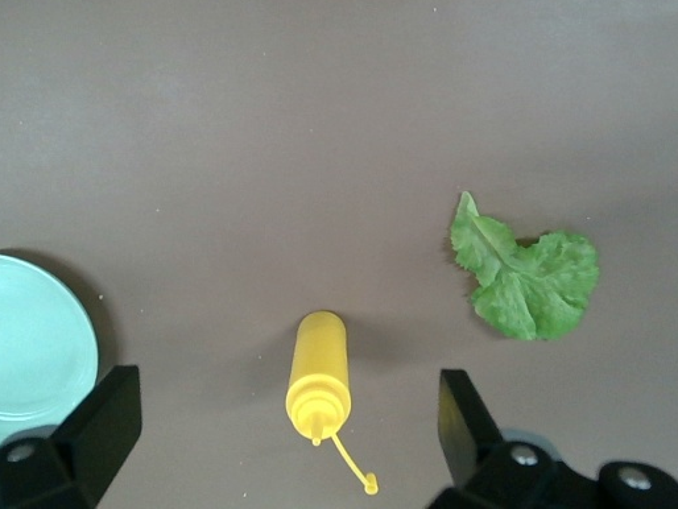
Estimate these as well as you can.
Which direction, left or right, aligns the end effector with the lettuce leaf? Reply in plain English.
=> Right for the lettuce leaf.
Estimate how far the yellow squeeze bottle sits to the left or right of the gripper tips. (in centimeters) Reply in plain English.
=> Estimate: 0.5 cm to the right.
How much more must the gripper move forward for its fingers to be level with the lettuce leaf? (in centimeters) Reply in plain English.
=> Something like 31.7 cm.
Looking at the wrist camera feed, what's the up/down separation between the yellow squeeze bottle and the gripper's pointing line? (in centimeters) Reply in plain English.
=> 10.5 cm down.
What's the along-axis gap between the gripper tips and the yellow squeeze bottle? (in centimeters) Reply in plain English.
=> It's 18.6 cm.
